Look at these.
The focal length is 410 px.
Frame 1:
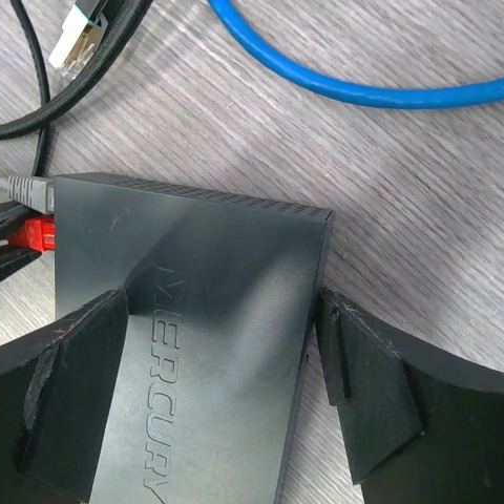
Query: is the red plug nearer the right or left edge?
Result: left
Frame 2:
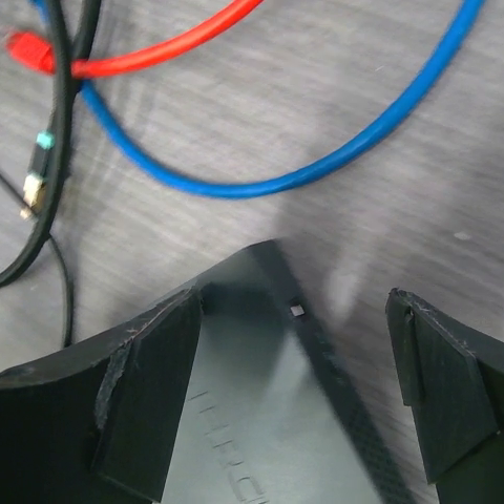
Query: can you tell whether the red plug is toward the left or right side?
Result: left
